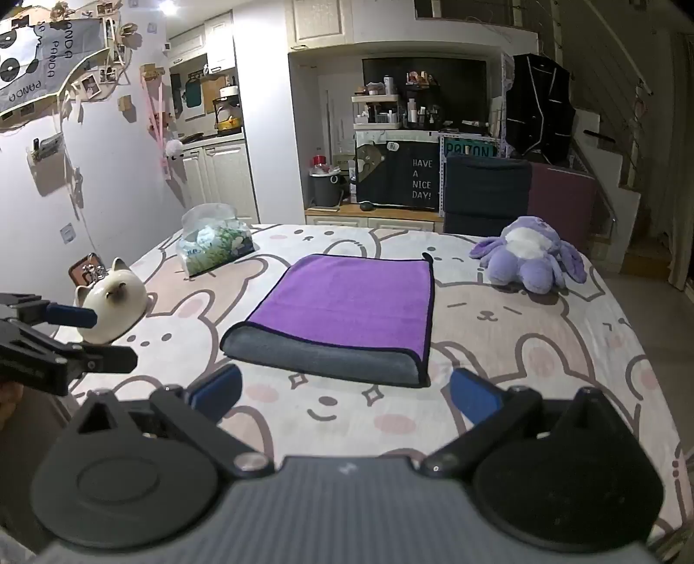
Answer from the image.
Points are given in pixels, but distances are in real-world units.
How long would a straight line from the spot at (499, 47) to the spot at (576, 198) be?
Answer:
approx. 1.06 m
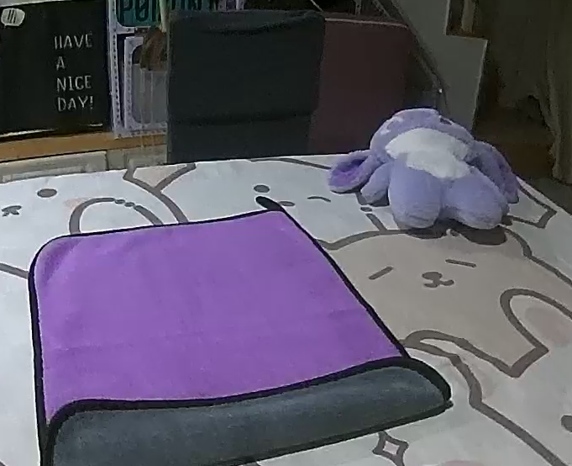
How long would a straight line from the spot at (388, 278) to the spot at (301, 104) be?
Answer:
approx. 0.98 m
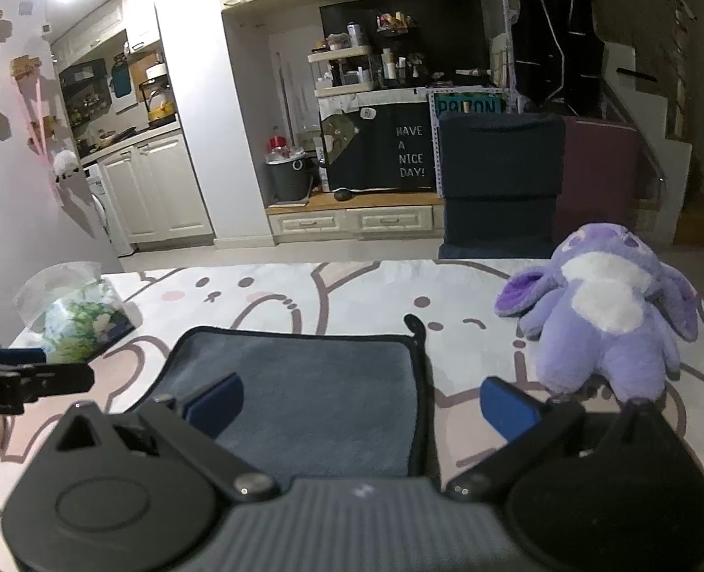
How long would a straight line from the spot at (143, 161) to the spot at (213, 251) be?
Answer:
approx. 0.83 m
